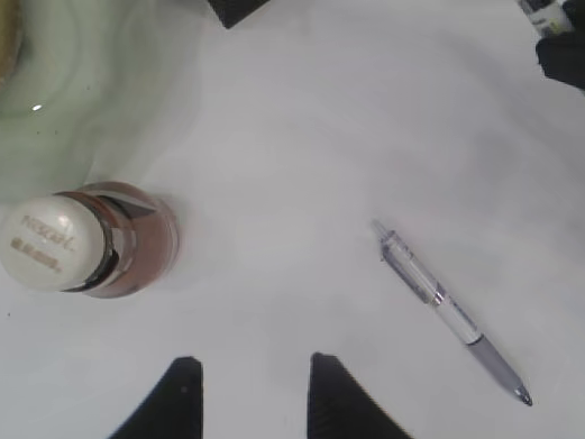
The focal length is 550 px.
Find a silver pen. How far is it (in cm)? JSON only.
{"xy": [396, 253], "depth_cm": 33.9}
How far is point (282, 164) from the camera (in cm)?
34.3
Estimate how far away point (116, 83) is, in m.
0.329
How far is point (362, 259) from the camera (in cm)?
34.6
